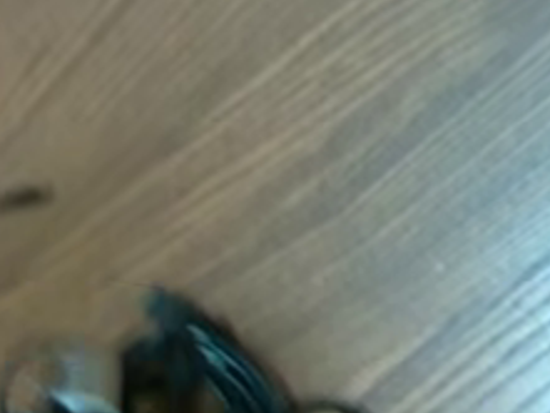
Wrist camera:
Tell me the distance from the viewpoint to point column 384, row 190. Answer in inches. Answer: About 15.1 in.
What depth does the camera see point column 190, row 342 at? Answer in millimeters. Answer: About 405 mm.
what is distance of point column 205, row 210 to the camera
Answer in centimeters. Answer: About 43.5 cm.
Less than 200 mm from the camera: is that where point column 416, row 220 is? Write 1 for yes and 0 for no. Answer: 0
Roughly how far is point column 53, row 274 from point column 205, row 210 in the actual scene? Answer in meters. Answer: About 0.112 m.
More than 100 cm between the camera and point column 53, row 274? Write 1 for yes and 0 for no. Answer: 0
